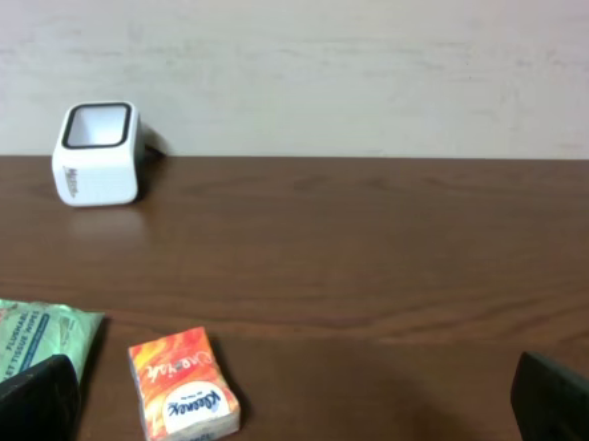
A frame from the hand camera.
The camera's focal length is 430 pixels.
sideways alignment to the orange snack packet: 0.057 m to the left
the orange snack packet vertical alignment error from the tool axis, hand camera: 0.114 m down
